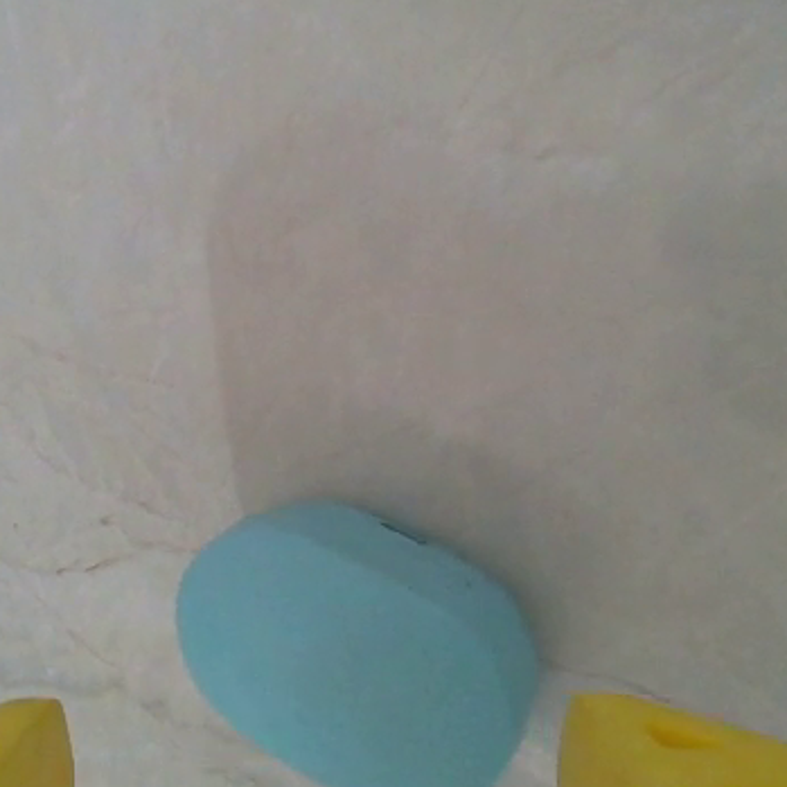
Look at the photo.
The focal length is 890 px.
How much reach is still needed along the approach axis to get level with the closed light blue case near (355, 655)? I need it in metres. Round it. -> 0.04 m
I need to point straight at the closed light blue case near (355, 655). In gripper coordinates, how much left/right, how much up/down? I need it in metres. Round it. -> 0.01 m right, 0.02 m down
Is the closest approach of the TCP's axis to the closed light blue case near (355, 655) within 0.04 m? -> yep
